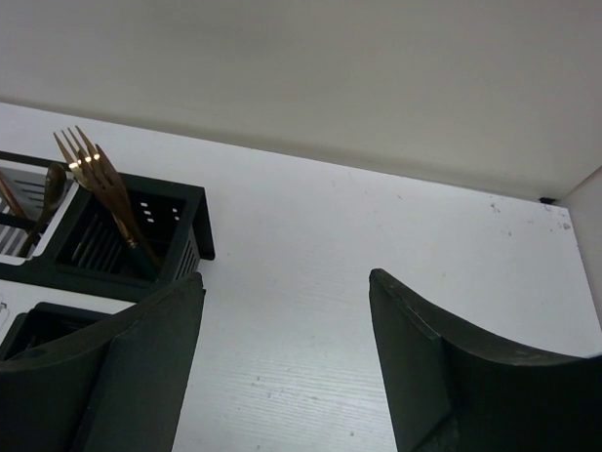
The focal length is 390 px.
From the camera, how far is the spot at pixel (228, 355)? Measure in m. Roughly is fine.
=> 0.38 metres
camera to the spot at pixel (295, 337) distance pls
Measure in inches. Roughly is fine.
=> 16 inches
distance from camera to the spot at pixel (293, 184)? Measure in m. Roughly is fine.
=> 0.50 metres
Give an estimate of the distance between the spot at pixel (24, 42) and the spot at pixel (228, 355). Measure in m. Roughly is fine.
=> 0.42 metres
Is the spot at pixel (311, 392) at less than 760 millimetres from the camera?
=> yes
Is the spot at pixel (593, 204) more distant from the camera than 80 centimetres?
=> no
